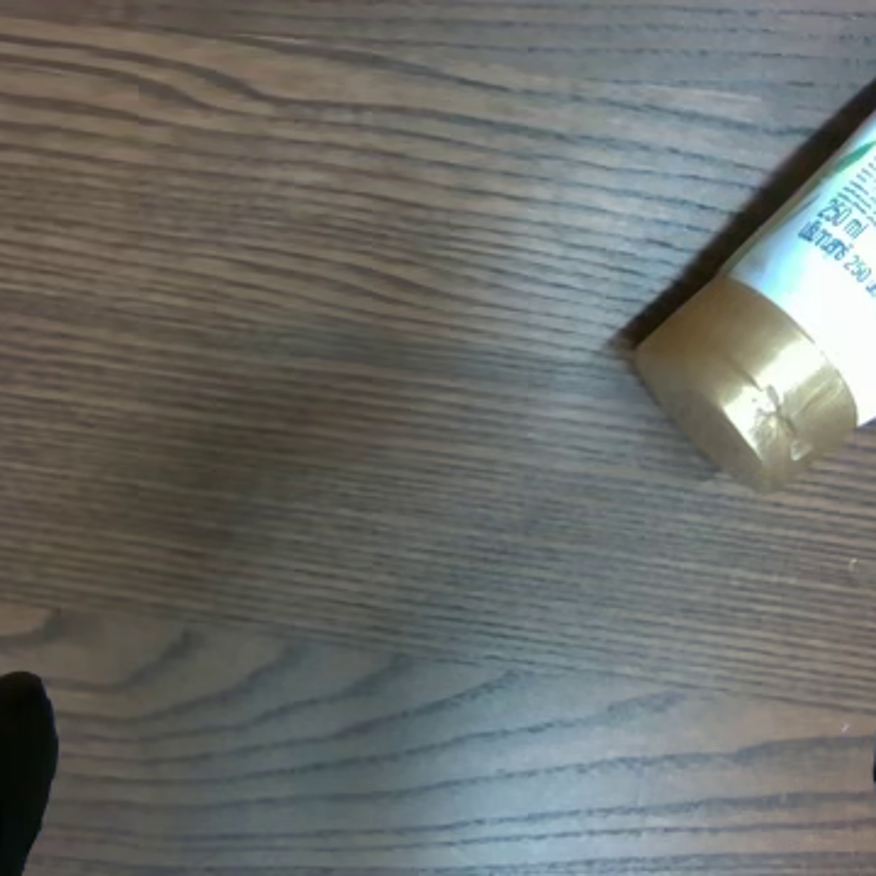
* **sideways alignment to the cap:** 63 millimeters right
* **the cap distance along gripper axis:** 86 millimeters
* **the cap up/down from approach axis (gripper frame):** 10 millimeters up
